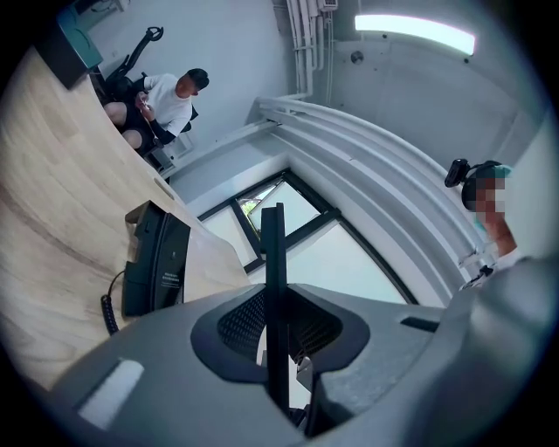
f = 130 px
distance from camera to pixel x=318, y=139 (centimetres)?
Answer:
119.3 centimetres.
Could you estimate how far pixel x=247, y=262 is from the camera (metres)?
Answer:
1.203 metres.
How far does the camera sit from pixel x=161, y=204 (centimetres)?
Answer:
33.7 centimetres.
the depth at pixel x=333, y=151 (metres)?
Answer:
1.195 metres.
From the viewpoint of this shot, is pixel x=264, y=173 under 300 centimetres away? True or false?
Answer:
True.
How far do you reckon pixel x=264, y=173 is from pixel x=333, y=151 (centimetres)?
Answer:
83.7 centimetres.
